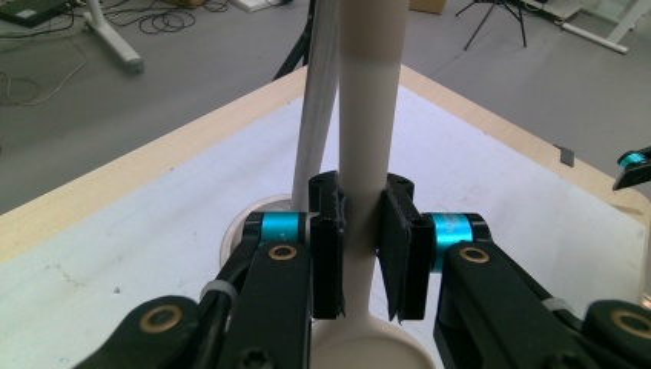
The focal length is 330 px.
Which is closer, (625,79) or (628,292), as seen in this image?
(628,292)

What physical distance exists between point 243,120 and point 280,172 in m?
0.121

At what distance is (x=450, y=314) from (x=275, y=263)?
39mm

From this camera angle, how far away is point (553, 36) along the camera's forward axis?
8.559 ft

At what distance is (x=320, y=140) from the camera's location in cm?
22.5

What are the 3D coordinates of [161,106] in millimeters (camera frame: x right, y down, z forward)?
(-692, -327, 1401)

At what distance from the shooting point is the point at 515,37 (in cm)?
245.8

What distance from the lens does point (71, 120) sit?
4.190 feet

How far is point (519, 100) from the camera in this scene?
6.206ft

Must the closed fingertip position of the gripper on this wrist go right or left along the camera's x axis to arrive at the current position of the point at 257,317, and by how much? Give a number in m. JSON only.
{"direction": "left", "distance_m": 0.020}

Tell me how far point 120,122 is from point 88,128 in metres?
0.111

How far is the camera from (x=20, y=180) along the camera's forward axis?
3.556 ft

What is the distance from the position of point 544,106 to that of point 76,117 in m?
2.305

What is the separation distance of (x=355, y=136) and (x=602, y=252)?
1.591 feet

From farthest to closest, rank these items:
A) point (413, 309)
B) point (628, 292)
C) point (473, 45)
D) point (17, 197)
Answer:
1. point (473, 45)
2. point (17, 197)
3. point (628, 292)
4. point (413, 309)

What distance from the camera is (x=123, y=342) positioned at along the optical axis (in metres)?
0.050

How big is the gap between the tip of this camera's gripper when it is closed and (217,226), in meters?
0.276

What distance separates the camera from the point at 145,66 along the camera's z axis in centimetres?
155.6

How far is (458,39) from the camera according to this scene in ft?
7.472

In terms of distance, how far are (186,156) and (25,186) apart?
1.029m

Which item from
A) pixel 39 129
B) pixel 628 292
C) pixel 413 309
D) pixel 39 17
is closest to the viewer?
pixel 413 309

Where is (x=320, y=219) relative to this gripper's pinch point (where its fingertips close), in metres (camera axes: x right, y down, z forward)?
(-0.011, 0.001, -0.032)

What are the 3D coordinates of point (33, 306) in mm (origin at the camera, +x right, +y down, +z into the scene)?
(-249, 104, 281)

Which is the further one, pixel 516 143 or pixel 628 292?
pixel 516 143

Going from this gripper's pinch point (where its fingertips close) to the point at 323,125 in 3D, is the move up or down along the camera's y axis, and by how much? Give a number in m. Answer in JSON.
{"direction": "up", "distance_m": 0.045}

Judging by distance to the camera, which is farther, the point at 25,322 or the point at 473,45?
the point at 473,45

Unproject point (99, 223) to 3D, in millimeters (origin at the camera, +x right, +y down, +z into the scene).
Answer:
(-231, 40, 338)
